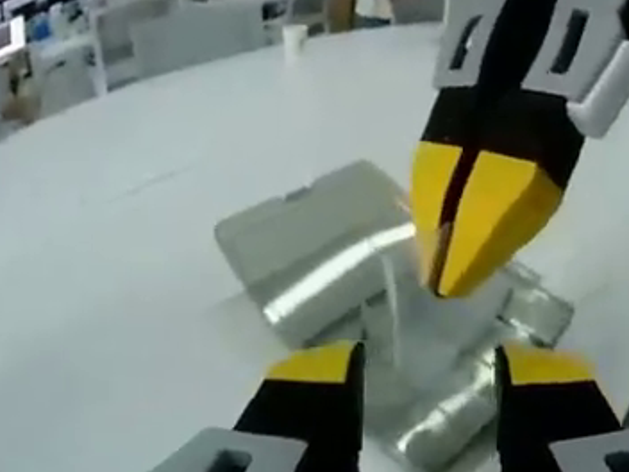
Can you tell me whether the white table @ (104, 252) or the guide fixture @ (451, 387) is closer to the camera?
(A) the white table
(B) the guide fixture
B
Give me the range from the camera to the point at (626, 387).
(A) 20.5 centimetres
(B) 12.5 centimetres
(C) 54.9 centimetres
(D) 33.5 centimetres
A
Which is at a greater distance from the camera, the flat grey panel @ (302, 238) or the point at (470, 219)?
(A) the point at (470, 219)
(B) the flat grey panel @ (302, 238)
B
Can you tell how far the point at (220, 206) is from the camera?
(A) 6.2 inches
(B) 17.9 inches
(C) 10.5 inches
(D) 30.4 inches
B
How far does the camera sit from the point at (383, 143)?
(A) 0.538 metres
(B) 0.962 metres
A
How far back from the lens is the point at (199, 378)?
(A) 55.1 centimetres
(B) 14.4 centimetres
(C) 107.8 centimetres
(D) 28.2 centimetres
D
